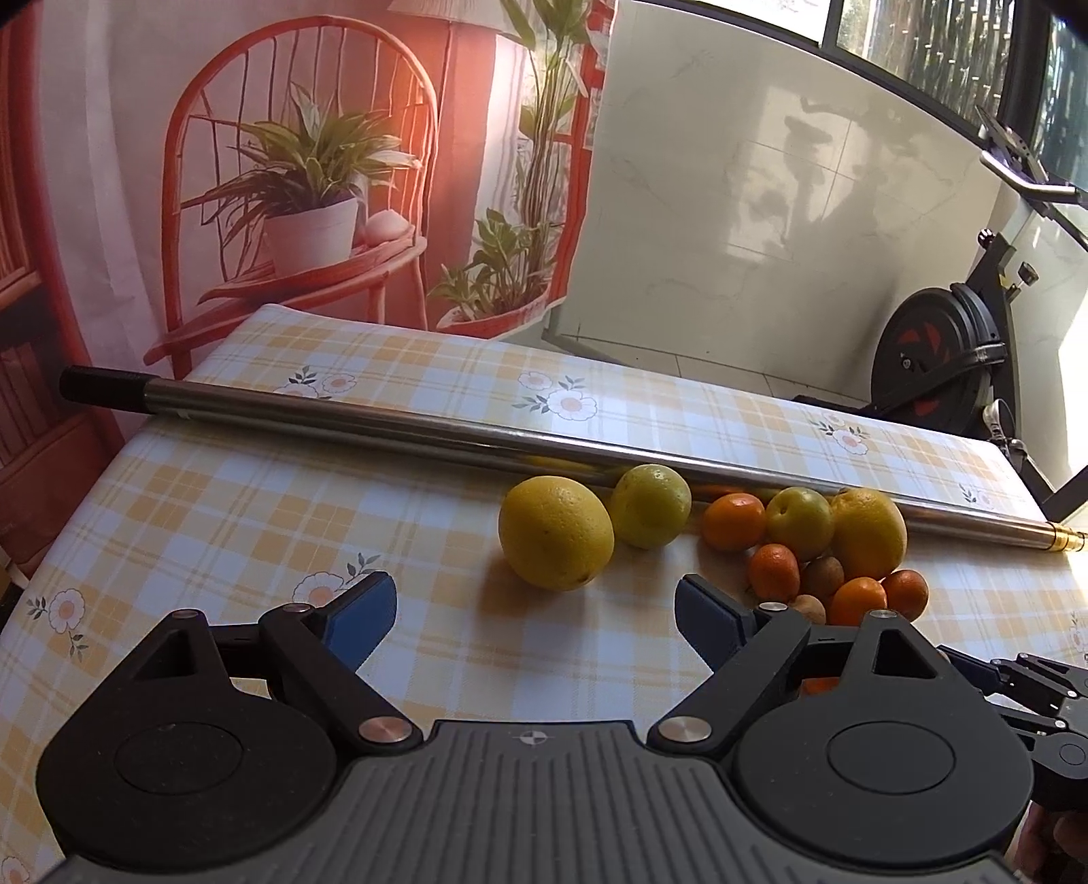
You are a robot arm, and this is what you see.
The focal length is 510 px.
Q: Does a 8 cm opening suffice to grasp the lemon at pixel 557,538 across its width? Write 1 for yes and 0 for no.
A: 1
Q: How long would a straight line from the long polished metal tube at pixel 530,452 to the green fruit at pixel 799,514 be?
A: Roughly 16.6 cm
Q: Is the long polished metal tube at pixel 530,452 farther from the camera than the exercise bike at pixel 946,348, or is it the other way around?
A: The exercise bike
